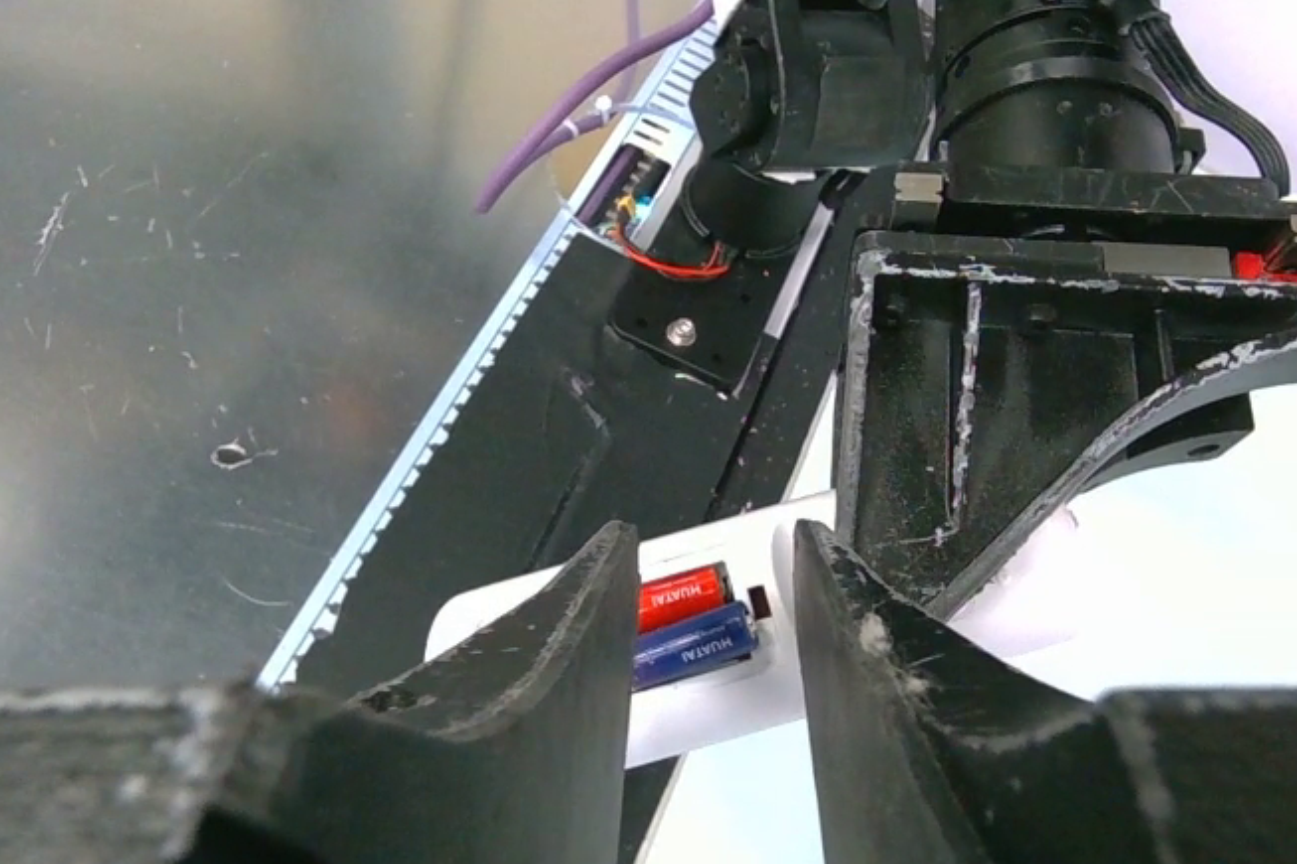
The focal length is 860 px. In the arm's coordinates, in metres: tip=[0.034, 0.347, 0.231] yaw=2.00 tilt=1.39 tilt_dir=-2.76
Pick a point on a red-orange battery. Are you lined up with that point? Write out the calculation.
Red-orange battery: at (684, 594)
Going straight down, the gripper lands at: (676, 593)
Offset right in the picture ≈ 0.002 m
Offset up in the picture ≈ 0.000 m
Picture right, in the arm's axes = (cos(yaw), sin(yaw)) = (cos(2.00), sin(2.00)) = (-0.416, 0.909)
Picture up, in the arm's axes = (-sin(yaw), cos(yaw)) = (-0.909, -0.416)
Move = offset right · picture right + offset up · picture up = 0.002 · (-0.416, 0.909) + 0.000 · (-0.909, -0.416) = (-0.001, 0.002) m
Goal = tip + move = (0.034, 0.347) + (-0.001, 0.002) = (0.033, 0.349) m
Distance to move = √((-0.001)² + 0.002²) = 0.002 m
Lined up (within 0.02 m)? 0.002 < 0.02, so yes
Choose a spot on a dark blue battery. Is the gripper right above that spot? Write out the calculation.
Dark blue battery: at (708, 640)
Going straight down, the gripper lands at: (676, 593)
Offset right in the picture ≈ 0.007 m
Offset up in the picture ≈ -0.009 m
Picture right, in the arm's axes = (cos(yaw), sin(yaw)) = (cos(2.00), sin(2.00)) = (-0.416, 0.909)
Picture up, in the arm's axes = (-sin(yaw), cos(yaw)) = (-0.909, -0.416)
Move = offset right · picture right + offset up · picture up = 0.007 · (-0.416, 0.909) + (-0.009) · (-0.909, -0.416) = (0.005, 0.010) m
Goal = tip + move = (0.034, 0.347) + (0.005, 0.010) = (0.039, 0.357) m
Distance to move = √(0.005² + 0.010²) = 0.011 m
Lined up (within 0.02 m)? 0.011 < 0.02, so yes
